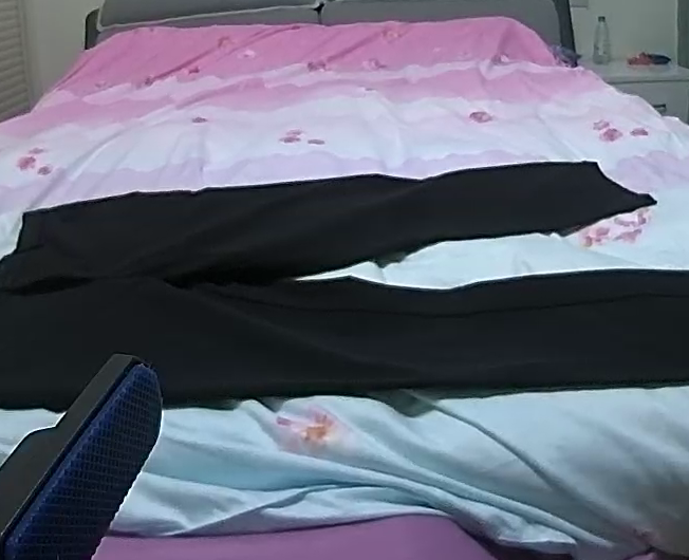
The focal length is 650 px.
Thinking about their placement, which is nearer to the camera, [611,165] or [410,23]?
[611,165]

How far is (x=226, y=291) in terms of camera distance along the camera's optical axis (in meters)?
0.733

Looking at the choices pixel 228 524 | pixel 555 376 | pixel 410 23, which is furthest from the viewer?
pixel 410 23

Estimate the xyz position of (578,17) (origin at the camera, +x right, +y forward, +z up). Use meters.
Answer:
(0.993, 2.486, 1.107)

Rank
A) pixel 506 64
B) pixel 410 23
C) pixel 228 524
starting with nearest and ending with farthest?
1. pixel 228 524
2. pixel 506 64
3. pixel 410 23

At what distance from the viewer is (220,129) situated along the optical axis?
1240 millimetres

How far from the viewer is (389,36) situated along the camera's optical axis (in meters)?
1.927

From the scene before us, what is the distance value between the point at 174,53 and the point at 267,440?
1.696 m

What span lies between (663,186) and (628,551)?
2.011ft

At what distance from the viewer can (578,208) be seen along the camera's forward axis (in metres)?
0.855

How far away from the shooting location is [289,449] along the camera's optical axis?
0.486m

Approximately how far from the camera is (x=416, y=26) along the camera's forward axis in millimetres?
1957

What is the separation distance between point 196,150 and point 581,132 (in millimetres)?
698

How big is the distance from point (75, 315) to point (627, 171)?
81.8 cm

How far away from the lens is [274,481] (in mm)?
468

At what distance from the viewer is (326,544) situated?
41.6 cm

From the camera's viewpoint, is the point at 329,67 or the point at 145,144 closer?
the point at 145,144

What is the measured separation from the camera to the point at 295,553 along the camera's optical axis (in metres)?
0.411

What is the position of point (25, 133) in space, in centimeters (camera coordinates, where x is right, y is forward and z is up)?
(-78.0, 141.5, 31.9)

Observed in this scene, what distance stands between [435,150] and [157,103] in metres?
0.799

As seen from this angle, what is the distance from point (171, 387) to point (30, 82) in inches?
104.69

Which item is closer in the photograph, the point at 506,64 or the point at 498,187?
the point at 498,187

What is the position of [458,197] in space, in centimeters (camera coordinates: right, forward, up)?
(15.8, 89.1, 11.4)
